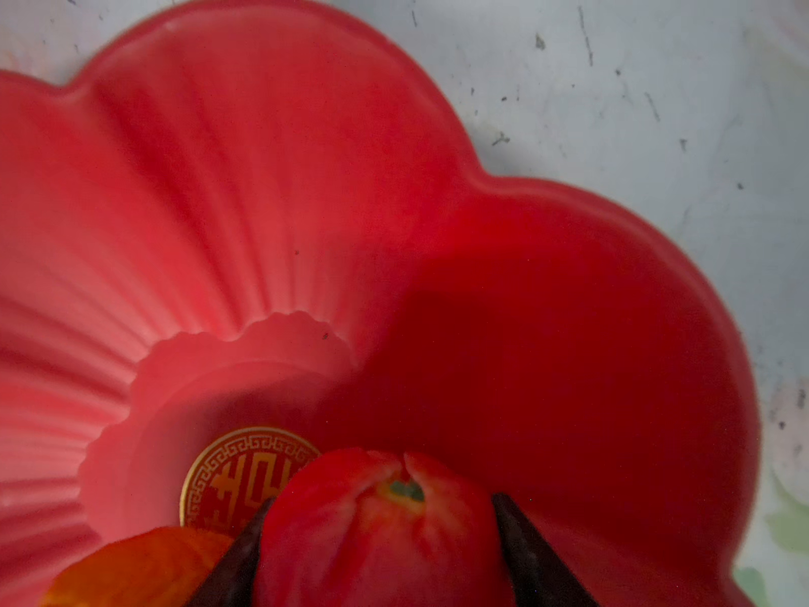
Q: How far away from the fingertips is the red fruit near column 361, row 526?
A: 3.1 cm
